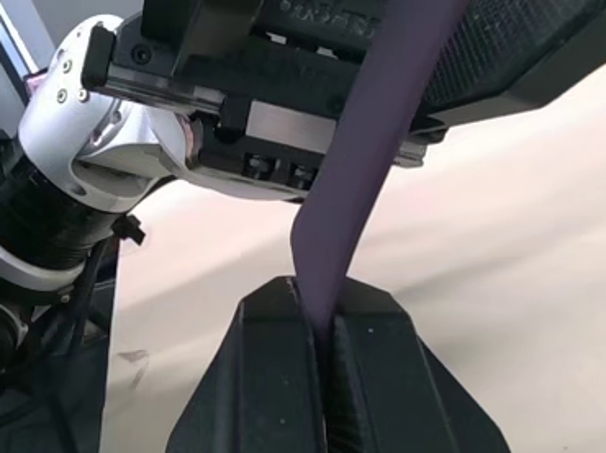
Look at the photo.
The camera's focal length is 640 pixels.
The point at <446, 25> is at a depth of 6.5 cm.
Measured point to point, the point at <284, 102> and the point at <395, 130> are 7.5 cm apart.
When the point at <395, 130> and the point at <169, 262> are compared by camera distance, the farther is the point at <169, 262>.
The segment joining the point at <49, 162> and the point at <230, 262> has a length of 18.6 cm.
